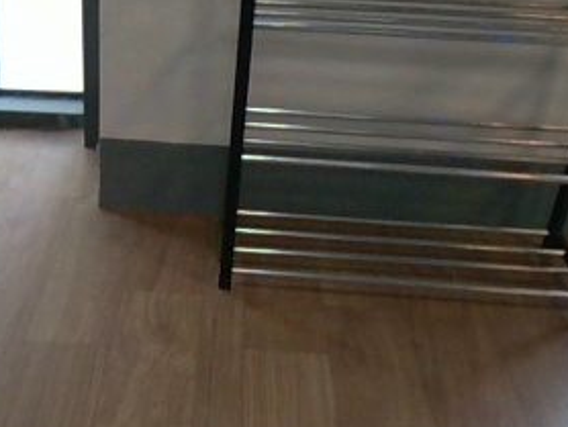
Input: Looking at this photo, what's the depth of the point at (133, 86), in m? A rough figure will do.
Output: 1.23 m
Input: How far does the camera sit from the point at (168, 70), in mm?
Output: 1217 mm
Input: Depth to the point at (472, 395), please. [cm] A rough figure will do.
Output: 93 cm
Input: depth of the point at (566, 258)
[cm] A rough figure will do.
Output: 125 cm
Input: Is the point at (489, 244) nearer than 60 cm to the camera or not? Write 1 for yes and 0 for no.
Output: 0
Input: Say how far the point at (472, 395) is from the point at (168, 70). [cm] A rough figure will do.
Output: 63 cm
